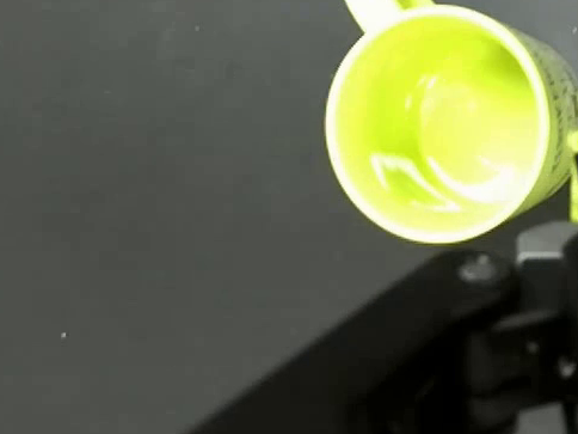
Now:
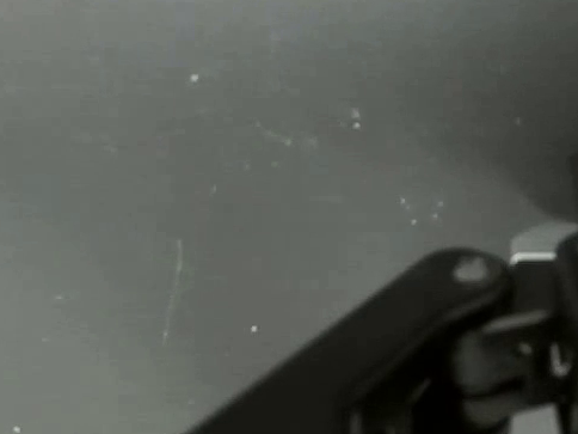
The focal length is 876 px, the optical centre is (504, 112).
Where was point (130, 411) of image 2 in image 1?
out of view
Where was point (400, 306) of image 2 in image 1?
on the gripper
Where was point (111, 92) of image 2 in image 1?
out of view
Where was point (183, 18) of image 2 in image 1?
out of view
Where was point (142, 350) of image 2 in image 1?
out of view
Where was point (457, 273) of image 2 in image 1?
on the gripper
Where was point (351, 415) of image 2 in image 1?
on the gripper
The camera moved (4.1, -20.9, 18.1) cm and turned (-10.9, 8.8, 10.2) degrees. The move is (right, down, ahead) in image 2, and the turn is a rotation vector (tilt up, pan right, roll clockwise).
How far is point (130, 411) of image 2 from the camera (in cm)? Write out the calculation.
Same point in image 1: out of view, so can't triangulate
Depth ≈ 20.2 cm
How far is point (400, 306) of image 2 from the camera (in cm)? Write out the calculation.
Same point in image 1: it moves with the camera, so can't triangulate
Depth ≈ 11.2 cm
